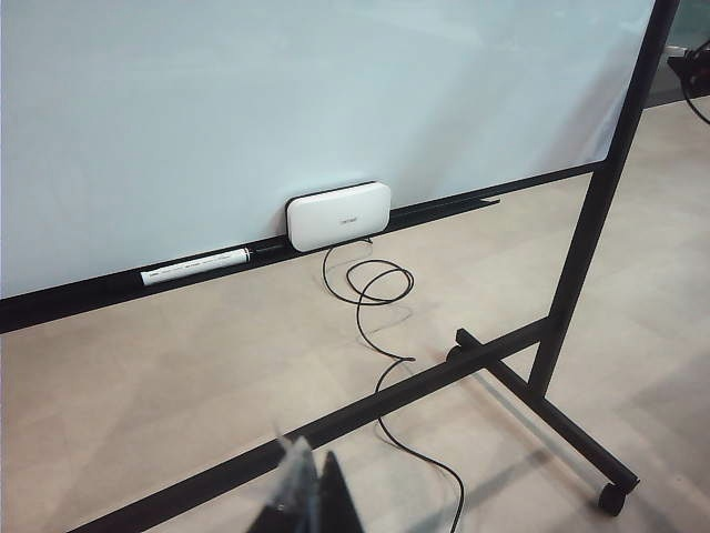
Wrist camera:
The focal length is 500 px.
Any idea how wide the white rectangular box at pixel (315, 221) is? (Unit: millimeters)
59 mm or so.

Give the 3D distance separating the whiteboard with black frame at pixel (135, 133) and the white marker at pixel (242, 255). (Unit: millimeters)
Around 159 mm, point to point.

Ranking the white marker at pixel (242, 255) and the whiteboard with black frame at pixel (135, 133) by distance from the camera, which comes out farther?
The white marker, I'd say.

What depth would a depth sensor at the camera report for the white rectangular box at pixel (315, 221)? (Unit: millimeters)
556 mm.

